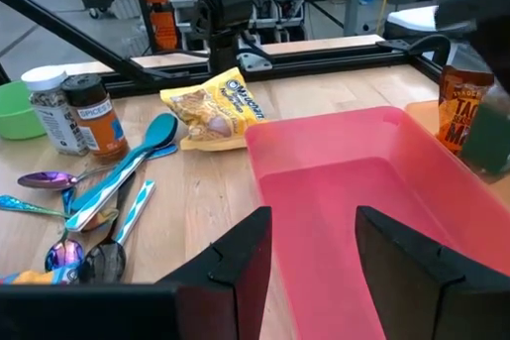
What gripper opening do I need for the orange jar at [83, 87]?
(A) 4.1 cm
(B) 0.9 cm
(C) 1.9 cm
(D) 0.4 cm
(A)
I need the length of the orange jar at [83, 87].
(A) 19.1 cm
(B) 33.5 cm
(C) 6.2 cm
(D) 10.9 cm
(D)
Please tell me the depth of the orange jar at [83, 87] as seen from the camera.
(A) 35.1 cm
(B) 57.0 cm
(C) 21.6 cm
(A)
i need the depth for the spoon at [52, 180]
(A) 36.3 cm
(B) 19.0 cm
(A)
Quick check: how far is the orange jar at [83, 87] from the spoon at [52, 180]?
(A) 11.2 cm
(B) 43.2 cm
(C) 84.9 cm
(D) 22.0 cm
(A)
